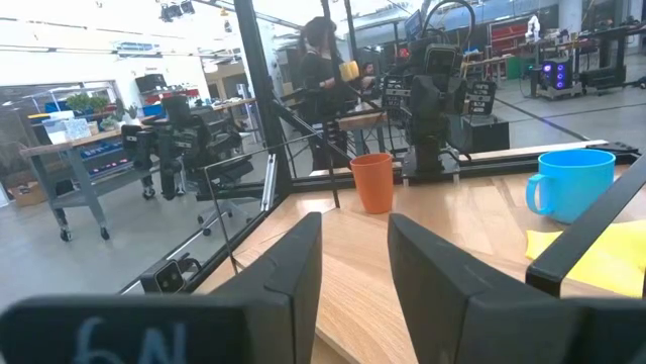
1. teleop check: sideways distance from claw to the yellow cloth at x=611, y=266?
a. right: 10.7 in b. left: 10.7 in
a. right: 10.7 in
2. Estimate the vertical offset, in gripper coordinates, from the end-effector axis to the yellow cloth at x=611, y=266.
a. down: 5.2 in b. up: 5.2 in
a. down: 5.2 in
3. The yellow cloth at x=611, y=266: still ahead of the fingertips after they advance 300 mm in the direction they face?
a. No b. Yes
a. No
